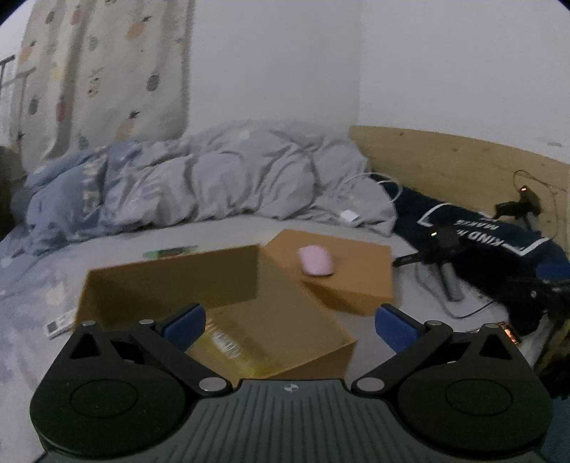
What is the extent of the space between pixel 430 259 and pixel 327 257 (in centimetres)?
26.2

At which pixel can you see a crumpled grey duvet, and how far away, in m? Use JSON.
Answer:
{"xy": [200, 181], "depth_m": 0.896}

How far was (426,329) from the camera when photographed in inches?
3.85

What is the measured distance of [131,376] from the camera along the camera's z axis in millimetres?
54

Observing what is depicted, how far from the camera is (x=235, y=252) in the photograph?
0.427 m

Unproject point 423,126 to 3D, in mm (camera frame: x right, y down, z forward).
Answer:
(621, -573, 1106)

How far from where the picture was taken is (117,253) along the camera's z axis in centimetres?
60.3

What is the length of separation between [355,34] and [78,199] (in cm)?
173.7

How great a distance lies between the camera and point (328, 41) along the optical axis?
4.136ft

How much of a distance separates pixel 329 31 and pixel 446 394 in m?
1.789

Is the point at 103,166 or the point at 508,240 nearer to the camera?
the point at 508,240

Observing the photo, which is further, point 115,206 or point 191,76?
point 191,76

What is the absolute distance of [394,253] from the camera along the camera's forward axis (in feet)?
2.494

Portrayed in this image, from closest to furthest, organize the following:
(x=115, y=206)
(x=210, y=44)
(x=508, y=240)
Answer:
(x=508, y=240) < (x=115, y=206) < (x=210, y=44)

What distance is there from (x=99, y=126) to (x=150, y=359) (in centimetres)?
145.4

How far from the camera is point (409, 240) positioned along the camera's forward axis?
826 millimetres

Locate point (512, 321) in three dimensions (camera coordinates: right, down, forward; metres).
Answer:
(0.472, 0.167, 0.418)

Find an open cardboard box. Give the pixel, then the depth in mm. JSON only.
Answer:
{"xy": [213, 295], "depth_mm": 436}

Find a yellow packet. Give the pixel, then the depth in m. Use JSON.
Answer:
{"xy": [228, 343], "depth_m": 0.331}

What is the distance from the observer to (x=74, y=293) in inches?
16.41
